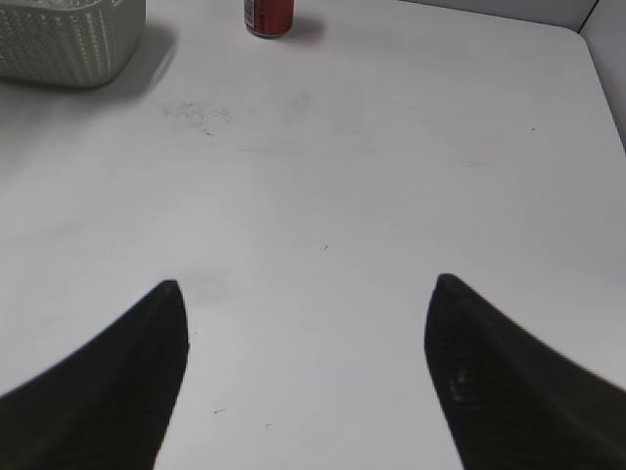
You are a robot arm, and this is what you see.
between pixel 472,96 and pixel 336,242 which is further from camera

Pixel 472,96.

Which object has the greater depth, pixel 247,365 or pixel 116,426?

Pixel 247,365.

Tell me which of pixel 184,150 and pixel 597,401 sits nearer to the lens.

Pixel 597,401.

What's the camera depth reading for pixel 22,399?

72 mm.

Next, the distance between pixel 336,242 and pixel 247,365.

118 mm.

